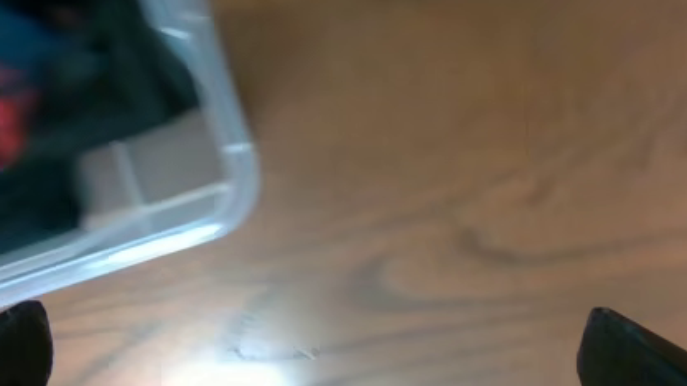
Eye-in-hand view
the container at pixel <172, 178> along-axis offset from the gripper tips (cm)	24.0
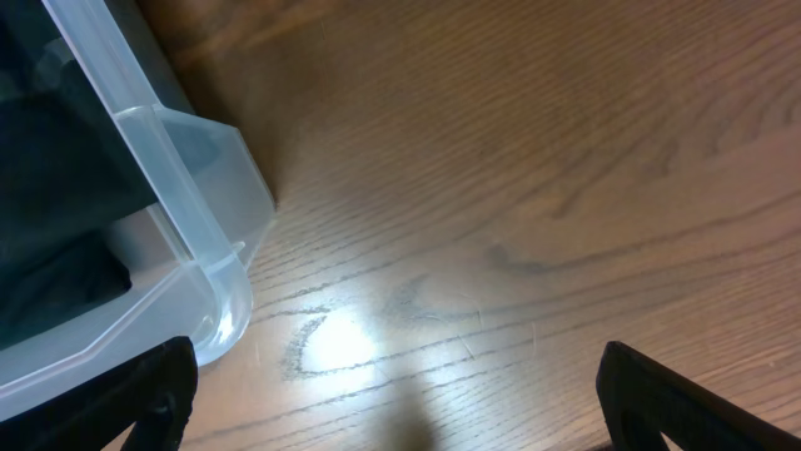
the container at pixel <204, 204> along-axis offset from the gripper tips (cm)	5.9
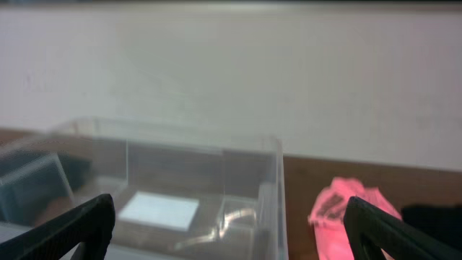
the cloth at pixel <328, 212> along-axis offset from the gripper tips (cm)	20.9
